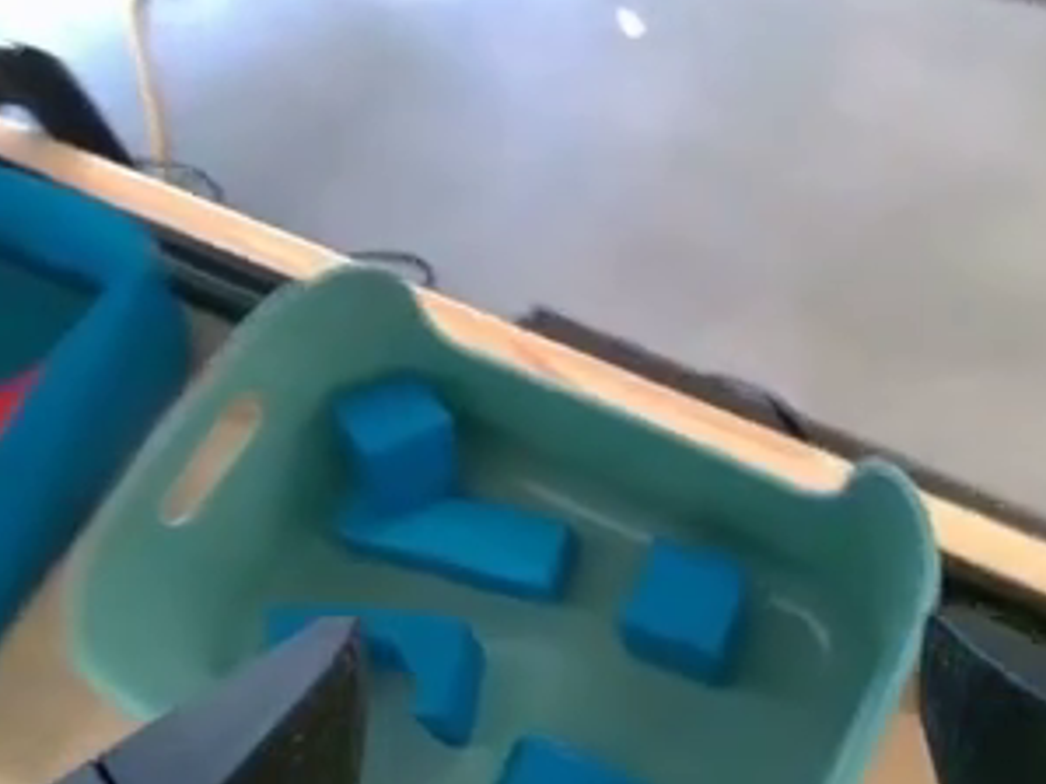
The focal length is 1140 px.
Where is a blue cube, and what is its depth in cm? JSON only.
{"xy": [687, 600], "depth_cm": 32.7}
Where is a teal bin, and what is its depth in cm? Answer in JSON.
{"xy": [204, 551], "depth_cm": 34.7}
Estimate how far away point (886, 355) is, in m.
1.40
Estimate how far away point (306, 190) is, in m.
1.69
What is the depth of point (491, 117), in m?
1.70
